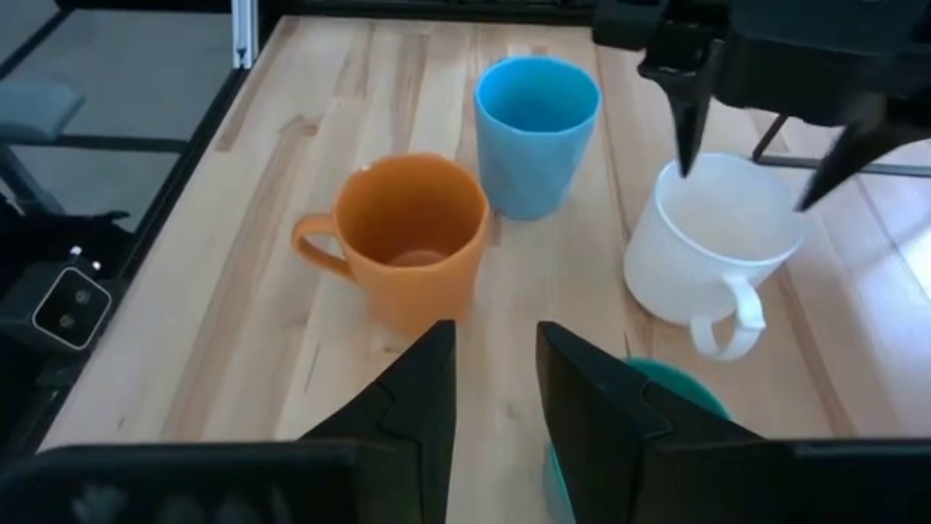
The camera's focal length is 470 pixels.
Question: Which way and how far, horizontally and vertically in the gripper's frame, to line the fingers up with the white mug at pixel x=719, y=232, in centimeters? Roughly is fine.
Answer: The sideways and vertical offset from the gripper's axis to the white mug at pixel x=719, y=232 is 16 centimeters right and 4 centimeters down.

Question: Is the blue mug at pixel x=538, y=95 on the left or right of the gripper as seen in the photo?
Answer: Right.

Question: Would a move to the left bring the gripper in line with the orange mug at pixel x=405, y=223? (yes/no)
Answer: yes

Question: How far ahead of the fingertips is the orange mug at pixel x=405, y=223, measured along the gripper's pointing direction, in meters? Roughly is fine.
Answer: Around 0.21 meters forward.

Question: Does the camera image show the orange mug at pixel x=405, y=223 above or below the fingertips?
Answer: In the camera image, the orange mug at pixel x=405, y=223 is above the fingertips.

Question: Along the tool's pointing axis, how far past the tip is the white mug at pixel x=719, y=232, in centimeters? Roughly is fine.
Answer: Something like 21 centimeters.

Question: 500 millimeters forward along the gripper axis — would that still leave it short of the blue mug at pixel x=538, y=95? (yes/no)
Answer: no

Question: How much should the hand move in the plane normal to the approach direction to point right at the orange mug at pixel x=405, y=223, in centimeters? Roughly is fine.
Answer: The sideways and vertical offset from the gripper's axis to the orange mug at pixel x=405, y=223 is 5 centimeters left and 3 centimeters down.

